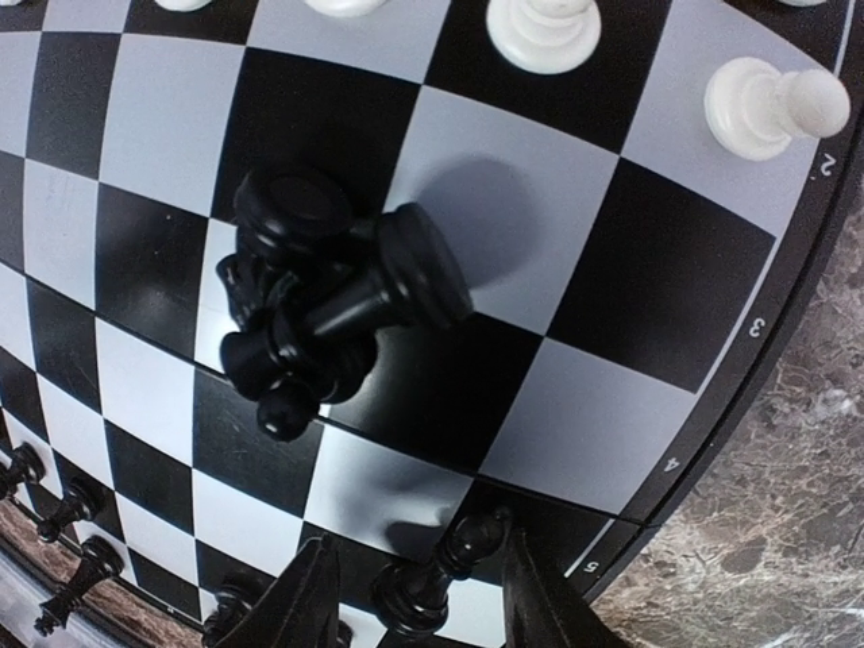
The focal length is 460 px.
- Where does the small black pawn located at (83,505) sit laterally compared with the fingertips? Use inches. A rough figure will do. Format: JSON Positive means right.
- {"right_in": -5}
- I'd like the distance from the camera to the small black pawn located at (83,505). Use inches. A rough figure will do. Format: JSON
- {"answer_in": 5}
